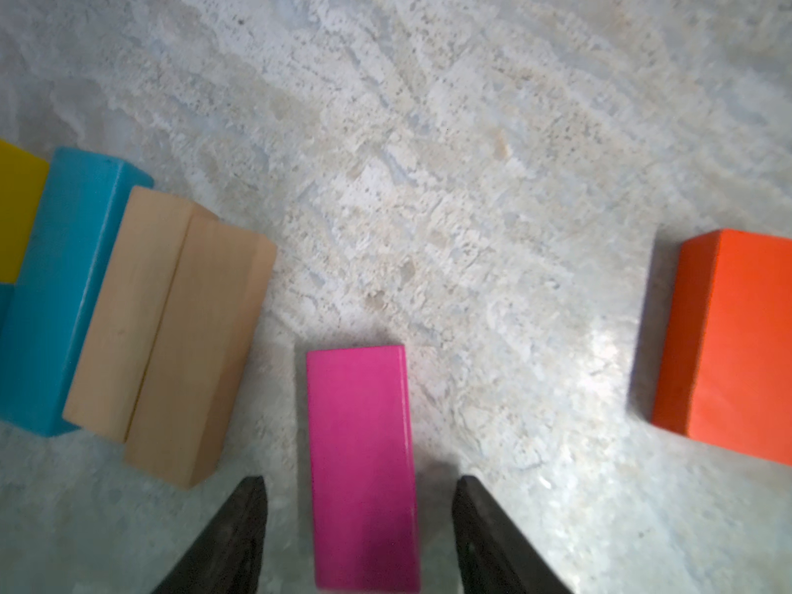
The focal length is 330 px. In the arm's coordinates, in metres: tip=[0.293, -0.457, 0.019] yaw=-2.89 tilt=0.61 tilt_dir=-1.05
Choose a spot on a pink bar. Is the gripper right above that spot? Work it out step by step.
Pink bar: at (361, 443)
Spot straight below the gripper: (356, 491)
Error right in the image ≈ 0.003 m
Error up in the image ≈ 0.015 m
Image right, in the arm's axes = (cos(yaw), sin(yaw)) = (cos(-2.89), sin(-2.89)) = (-0.969, -0.249)
Image up, in the arm's axes = (-sin(yaw), cos(yaw)) = (0.249, -0.969)
Move = error right × image right + error up × image up = 0.003 × (-0.969, -0.249) + 0.015 × (0.249, -0.969) = (0.001, -0.015) m
Target = tip + move = (0.293, -0.457) + (0.001, -0.015) = (0.294, -0.472) m
Length of the move = √(0.001² + (-0.015)²) = 0.015 m
Lined up (within 0.02 m)? 0.015 < 0.02, so yes
